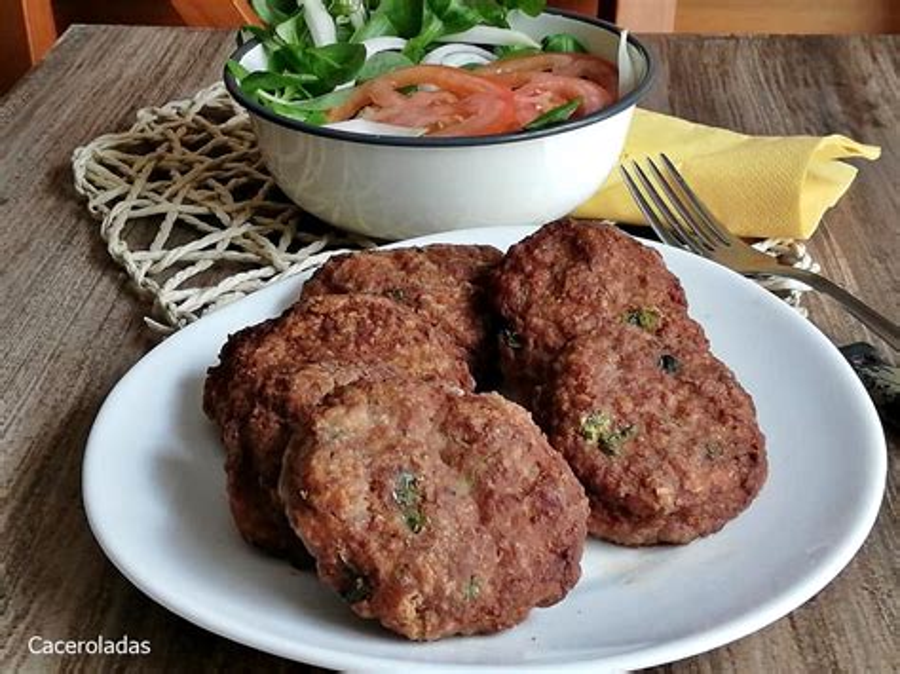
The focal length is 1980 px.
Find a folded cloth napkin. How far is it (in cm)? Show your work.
Location: (741, 175)
Opposite edges: (616, 171), (878, 156)
Span in the image = sqrt((878 - 616)^2 + (171 - 156)^2) = 262 px
Actual span: about 10.8 cm
Distance = focal length * actual span / span in the image = 1980 * 10.8 / 262 = 81.6 cm
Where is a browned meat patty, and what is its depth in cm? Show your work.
Location: (433, 505)
Opposite edges: (289, 449), (578, 566)
Span in the image = sqrt((578 - 289)^2 + (566 - 449)^2) = 312 px
Actual span: about 9.0 cm
Distance = focal length * actual span / span in the image = 1980 * 9.0 / 312 = 57.1 cm
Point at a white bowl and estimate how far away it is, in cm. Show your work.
Location: (449, 164)
Opposite edges: (278, 183), (627, 130)
Span in the image = sqrt((627 - 278)^2 + (183 - 130)^2) = 353 px
Actual span: about 13.8 cm
Distance = focal length * actual span / span in the image = 1980 * 13.8 / 353 = 77.4 cm
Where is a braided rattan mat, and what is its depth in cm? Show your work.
Location: (215, 209)
Opposite edges: (78, 187), (802, 289)
Span in the image = sqrt((802 - 78)^2 + (289 - 187)^2) = 731 px
Actual span: about 30.7 cm
Distance = focal length * actual span / span in the image = 1980 * 30.7 / 731 = 83.2 cm
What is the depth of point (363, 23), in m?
0.851
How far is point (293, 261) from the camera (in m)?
0.790
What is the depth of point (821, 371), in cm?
67.1
